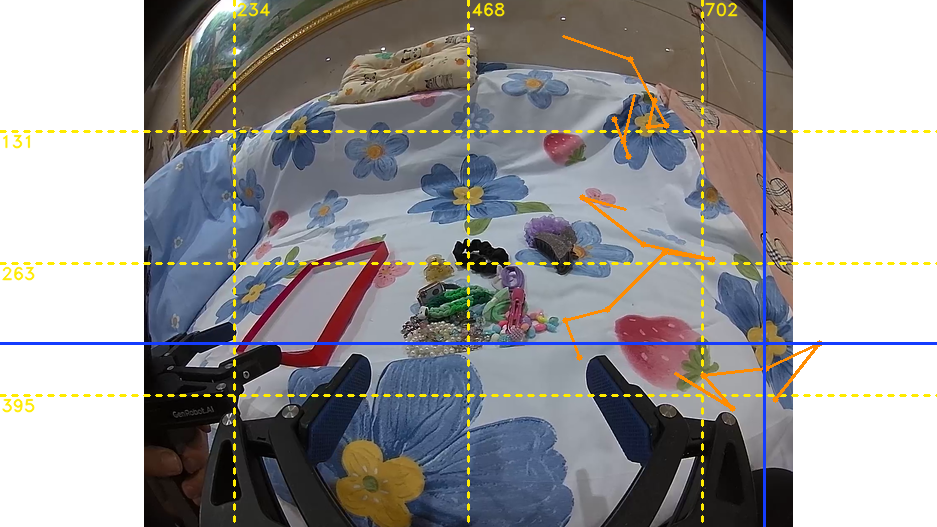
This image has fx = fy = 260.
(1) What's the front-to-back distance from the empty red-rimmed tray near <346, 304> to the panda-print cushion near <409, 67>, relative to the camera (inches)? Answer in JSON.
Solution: {"estimate_in": 10.4}
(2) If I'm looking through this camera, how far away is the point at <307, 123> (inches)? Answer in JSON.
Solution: {"estimate_in": 23.2}
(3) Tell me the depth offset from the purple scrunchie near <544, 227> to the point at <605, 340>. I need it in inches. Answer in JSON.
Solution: {"estimate_in": -7.7}
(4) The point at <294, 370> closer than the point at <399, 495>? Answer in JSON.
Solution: {"estimate": false}
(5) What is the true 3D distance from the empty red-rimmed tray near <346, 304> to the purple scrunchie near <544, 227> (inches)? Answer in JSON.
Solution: {"estimate_in": 12.9}
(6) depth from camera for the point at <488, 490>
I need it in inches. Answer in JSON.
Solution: {"estimate_in": 4.9}
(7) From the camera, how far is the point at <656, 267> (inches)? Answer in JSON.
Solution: {"estimate_in": 12.2}
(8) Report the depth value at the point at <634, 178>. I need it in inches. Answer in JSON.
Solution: {"estimate_in": 20.1}
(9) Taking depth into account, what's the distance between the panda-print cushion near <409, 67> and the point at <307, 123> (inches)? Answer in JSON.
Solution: {"estimate_in": 13.7}
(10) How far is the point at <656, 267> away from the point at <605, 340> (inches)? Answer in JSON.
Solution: {"estimate_in": 7.4}
